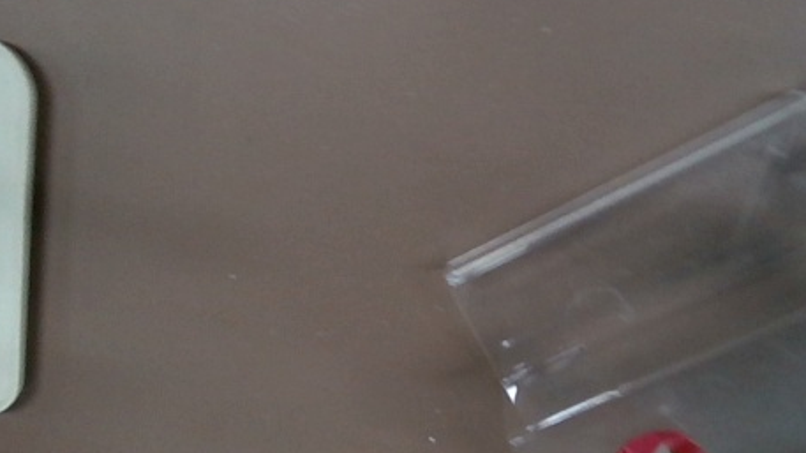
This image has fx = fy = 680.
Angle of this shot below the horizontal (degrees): 75
